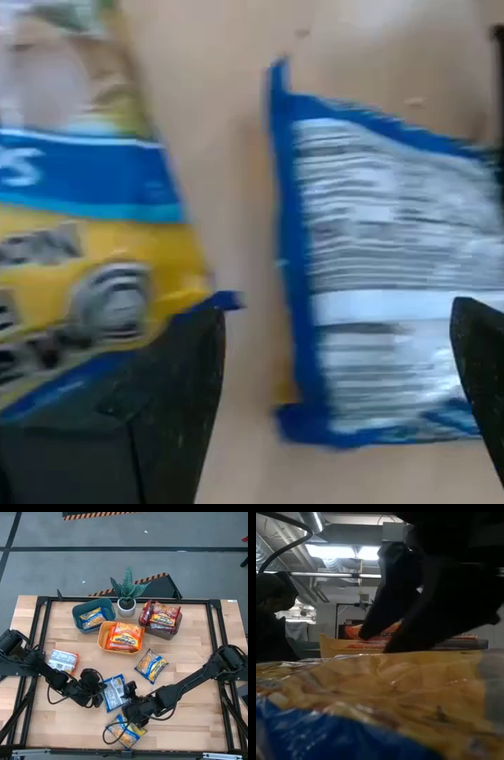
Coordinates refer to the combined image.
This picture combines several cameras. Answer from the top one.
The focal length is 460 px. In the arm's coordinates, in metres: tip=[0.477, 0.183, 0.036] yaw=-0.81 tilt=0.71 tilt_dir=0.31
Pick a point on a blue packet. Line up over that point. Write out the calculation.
Blue packet: pixel (419, 282)
Going straight down, the gripper lands at: (280, 340)
Offset right in the picture ≈ 0.049 m
Offset up in the picture ≈ 0.021 m
Picture right, in the arm's axes = (cos(yaw), sin(yaw)) = (cos(-0.81), sin(-0.81)) = (0.689, -0.724)
Picture up, in the arm's axes = (-sin(yaw), cos(yaw)) = (0.724, 0.689)
Move = offset right × picture right + offset up × picture up = 0.049 × (0.689, -0.724) + 0.021 × (0.724, 0.689) = (0.049, -0.021) m
New position = tip + move = (0.477, 0.183) + (0.049, -0.021) = (0.526, 0.162) m
Length of the move = √(0.049² + (-0.021)²) = 0.053 m
Lined up already (within 0.02 m)? 0.053 ≥ 0.02, so no
